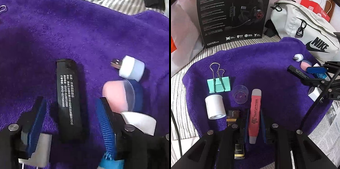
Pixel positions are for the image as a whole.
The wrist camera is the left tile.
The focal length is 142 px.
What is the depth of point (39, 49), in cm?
16.9
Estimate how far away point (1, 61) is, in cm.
16.1
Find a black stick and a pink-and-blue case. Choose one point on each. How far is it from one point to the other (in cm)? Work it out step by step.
Black stick: at (68, 99), depth ≈ 12.6 cm
Pink-and-blue case: at (119, 94), depth ≈ 11.9 cm
Offset in the image plane ≈ 4.6 cm
Depth offset = 12.6 − 11.9 = 0.7 cm
Total distance = √(offset in the image plane² + depth offset²) = √(4.6² + 0.7²) = 4.7 cm
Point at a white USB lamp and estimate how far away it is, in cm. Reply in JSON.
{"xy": [132, 67], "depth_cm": 13.0}
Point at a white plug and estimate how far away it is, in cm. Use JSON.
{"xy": [40, 150], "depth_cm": 9.1}
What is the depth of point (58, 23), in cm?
18.7
